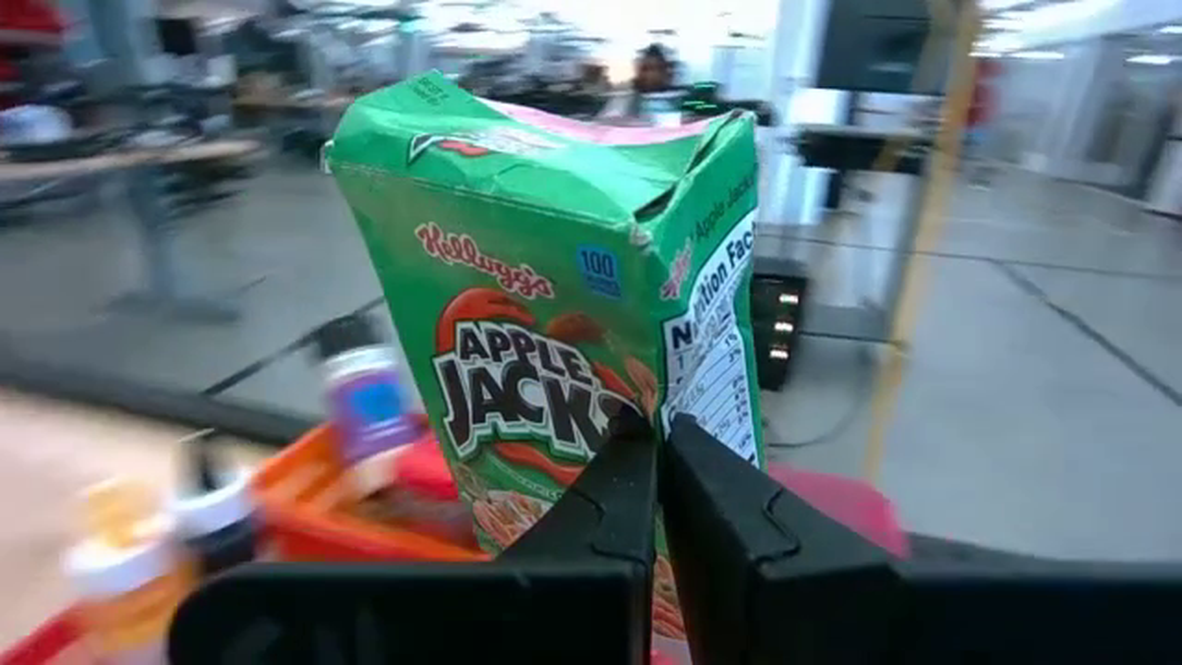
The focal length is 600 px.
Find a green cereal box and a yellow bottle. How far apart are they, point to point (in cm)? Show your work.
Green cereal box: at (556, 228), depth ≈ 9.3 cm
Yellow bottle: at (130, 571), depth ≈ 21.8 cm
Gap across the image ≈ 19.6 cm
Depth gap = 21.8 - 9.3 = 12.5 cm
Straight-line distance = sqrt(gap across the image^2 + depth gap^2) = sqrt(19.6^2 + 12.5^2) = 23.2 cm
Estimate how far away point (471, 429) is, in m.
0.130
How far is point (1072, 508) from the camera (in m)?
1.813
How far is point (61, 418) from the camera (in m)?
0.465
